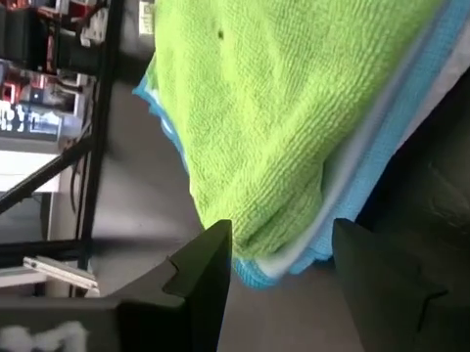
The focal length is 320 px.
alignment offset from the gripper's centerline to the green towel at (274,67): left: 0.2 cm; up: 5.2 cm
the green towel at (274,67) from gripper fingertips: 6.2 cm
